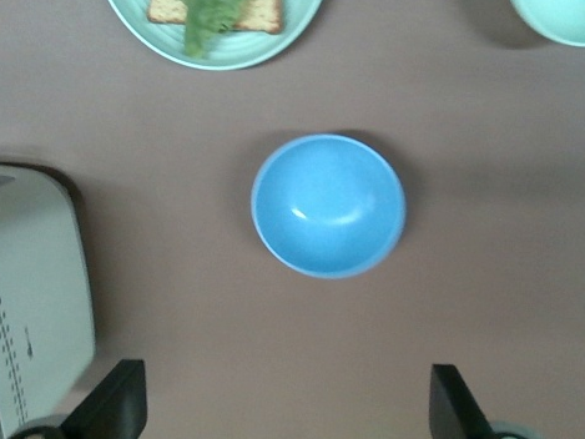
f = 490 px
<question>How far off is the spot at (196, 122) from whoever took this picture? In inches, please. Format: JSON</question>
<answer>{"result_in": 18.6}</answer>
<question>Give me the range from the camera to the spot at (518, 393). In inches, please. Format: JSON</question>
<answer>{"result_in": 21.3}</answer>
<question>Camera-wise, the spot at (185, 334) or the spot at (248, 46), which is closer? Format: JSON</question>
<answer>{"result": "spot at (248, 46)"}</answer>
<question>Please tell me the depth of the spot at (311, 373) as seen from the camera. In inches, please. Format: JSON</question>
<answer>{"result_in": 22.3}</answer>
